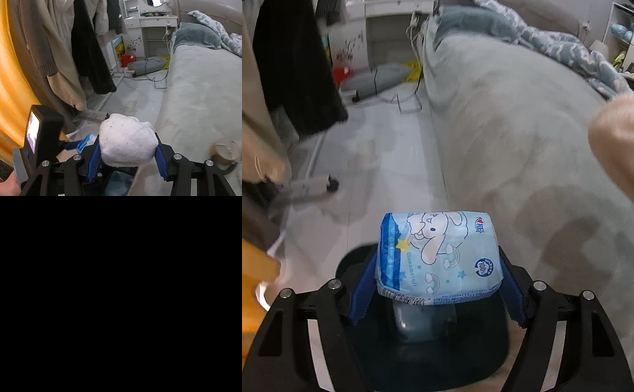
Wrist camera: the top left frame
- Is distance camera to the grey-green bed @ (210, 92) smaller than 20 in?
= Yes.
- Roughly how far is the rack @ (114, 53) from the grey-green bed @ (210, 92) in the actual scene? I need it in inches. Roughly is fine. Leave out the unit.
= 47
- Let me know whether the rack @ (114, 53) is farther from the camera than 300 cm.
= No.
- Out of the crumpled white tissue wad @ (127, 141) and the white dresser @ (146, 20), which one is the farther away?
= white dresser
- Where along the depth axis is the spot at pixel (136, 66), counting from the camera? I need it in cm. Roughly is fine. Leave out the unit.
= 128
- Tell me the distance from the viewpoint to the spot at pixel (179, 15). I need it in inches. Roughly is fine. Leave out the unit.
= 40
